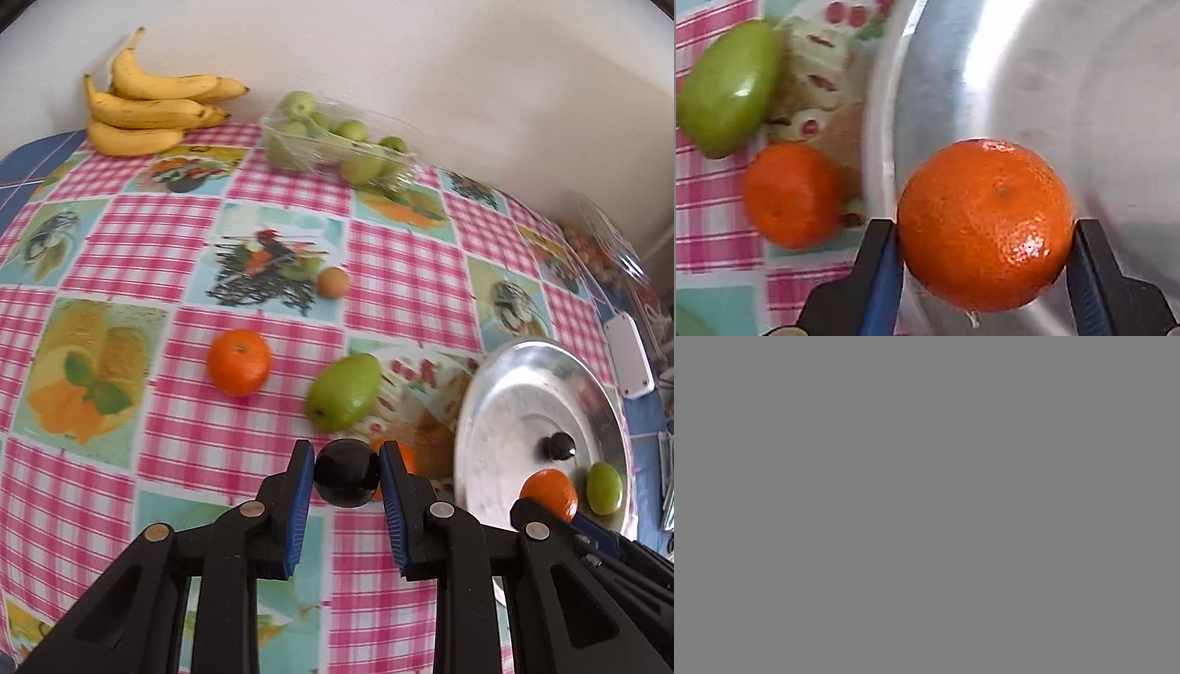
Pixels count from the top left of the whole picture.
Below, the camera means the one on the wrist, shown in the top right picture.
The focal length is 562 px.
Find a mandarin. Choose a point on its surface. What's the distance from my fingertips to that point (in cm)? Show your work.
Where the fingertips would meet: pixel (984, 247), depth ≈ 12.9 cm
Mandarin: pixel (986, 225), depth ≈ 10.5 cm
Ahead = object depth - fingertip depth = 10.5 - 12.9 = -2.4 cm
Right of the fingertips ≈ 0.0 cm
Down from the fingertips ≈ -1.1 cm
Total distance = √(ahead² + right² + down²) = √((-2.4)² + 0.0² + (-1.1)²) = 2.6 cm
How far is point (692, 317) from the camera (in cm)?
20.2
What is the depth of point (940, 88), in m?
0.187
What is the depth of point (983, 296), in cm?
10.8
